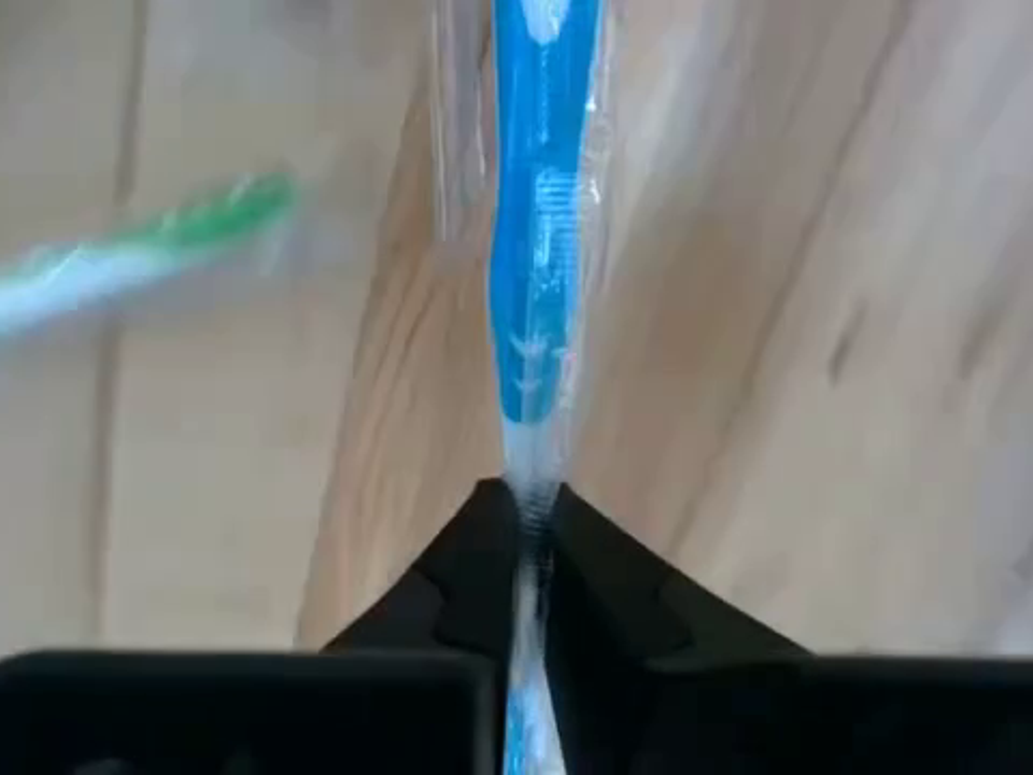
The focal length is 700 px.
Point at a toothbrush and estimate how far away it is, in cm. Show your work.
Position in the image: (65, 276)
Endpoints: (22, 260), (42, 319)
Apparent size = √((42 − 22)² + (319 − 260)²) = 62 px
Real size ≈ 1.1 cm
Distance = focal length × real size ÷ apparent size = 700 × 1.1 ÷ 62 = 12.4 cm
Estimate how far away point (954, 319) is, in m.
0.137
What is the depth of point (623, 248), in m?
0.129
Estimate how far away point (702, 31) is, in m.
0.115
